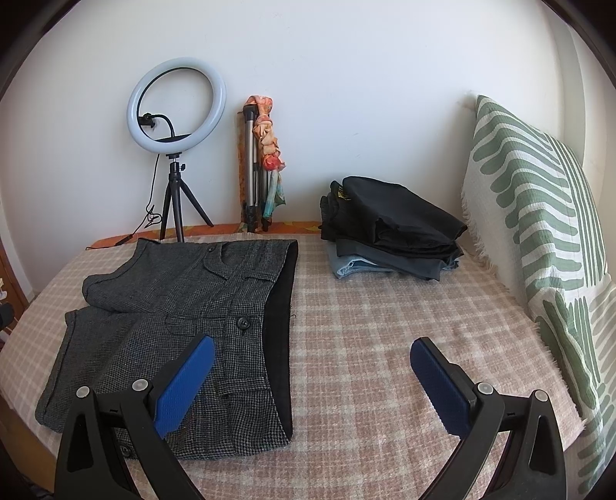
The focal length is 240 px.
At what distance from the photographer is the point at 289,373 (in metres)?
0.250

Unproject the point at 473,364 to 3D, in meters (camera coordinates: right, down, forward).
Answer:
(0.214, 0.129, 0.241)

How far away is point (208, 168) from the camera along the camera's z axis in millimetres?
530

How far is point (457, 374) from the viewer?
0.069 metres

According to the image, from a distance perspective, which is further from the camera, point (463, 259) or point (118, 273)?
point (463, 259)

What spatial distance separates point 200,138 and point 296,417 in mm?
558

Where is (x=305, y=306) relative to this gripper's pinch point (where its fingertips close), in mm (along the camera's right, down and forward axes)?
(-8, 22, 217)

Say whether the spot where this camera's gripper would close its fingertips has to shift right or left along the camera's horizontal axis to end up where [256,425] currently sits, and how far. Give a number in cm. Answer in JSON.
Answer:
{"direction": "left", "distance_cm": 4.9}

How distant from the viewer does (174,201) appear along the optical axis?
48.0 cm

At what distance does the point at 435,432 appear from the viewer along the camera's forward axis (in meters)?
0.177

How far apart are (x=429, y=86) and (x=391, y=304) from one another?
53.8 centimetres

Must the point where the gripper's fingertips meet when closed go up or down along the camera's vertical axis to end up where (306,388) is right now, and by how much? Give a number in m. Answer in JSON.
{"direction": "down", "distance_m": 0.094}

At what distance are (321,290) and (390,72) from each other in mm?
529

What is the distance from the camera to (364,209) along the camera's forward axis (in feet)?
1.197

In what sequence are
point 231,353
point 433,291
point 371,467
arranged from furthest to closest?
point 433,291
point 231,353
point 371,467

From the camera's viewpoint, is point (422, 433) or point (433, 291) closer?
point (422, 433)

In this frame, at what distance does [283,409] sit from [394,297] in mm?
243

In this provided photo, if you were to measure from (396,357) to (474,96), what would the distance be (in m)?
0.681

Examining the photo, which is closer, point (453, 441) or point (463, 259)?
point (453, 441)

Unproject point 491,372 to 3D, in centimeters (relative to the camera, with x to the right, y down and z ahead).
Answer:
(24.0, 14.1, 22.4)

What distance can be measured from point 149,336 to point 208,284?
12.8 centimetres

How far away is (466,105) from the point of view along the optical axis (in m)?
0.425

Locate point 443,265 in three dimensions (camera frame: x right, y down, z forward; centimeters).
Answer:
(23.6, -0.2, 37.8)

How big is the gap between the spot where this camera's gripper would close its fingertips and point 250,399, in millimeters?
137

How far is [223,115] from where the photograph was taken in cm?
45.8

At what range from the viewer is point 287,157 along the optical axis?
0.527m

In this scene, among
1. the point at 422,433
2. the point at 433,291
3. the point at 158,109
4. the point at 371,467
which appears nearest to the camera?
the point at 371,467
